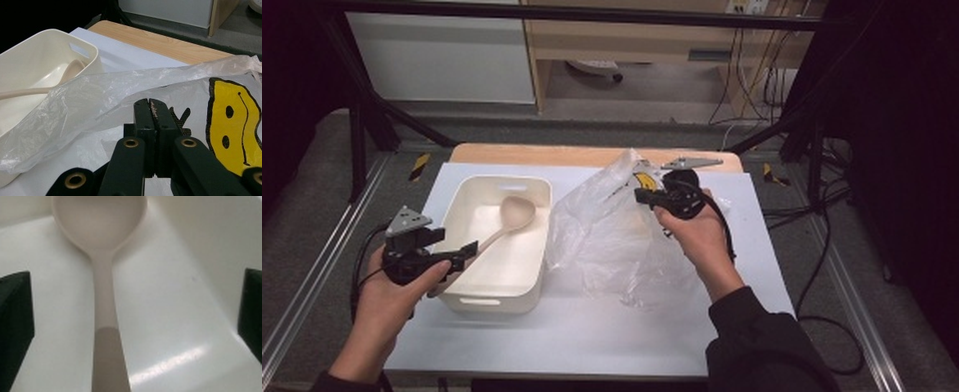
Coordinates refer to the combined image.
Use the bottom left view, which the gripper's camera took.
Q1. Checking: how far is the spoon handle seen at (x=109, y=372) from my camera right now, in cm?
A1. about 15.1 cm

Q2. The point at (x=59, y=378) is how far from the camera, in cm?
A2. about 22.5 cm

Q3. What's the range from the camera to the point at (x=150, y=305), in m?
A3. about 0.267 m

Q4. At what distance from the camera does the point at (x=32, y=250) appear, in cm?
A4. about 27.9 cm

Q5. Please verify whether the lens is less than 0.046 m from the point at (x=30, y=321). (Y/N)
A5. N

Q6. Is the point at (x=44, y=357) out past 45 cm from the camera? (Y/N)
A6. N

